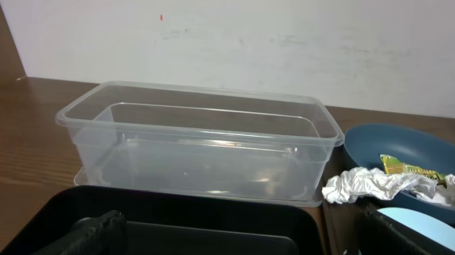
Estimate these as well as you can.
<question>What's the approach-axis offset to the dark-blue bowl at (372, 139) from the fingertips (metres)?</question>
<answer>~0.321 metres</answer>
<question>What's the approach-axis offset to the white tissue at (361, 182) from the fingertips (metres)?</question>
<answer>~0.176 metres</answer>
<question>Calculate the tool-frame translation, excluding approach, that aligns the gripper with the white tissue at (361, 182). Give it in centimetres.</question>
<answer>right: 14.9 centimetres and down: 11.4 centimetres</answer>
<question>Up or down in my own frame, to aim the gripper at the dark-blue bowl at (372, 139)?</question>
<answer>down</answer>
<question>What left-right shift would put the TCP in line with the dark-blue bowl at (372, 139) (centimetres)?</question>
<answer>right: 23.6 centimetres</answer>
